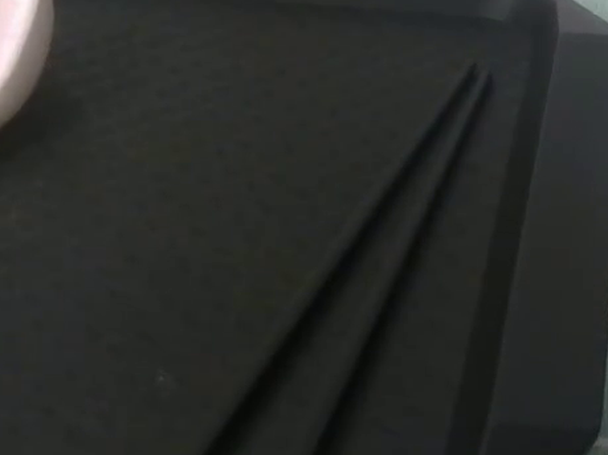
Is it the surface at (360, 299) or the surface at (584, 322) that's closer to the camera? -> It's the surface at (584, 322).
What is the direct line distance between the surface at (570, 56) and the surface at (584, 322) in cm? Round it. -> The distance is about 11 centimeters.
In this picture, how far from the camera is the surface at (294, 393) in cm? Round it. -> It's about 30 centimeters away.
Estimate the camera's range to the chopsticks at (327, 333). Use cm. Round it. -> The chopsticks at (327, 333) sits about 31 centimeters away.
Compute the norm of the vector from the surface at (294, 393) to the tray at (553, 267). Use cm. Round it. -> I get 7 centimeters.
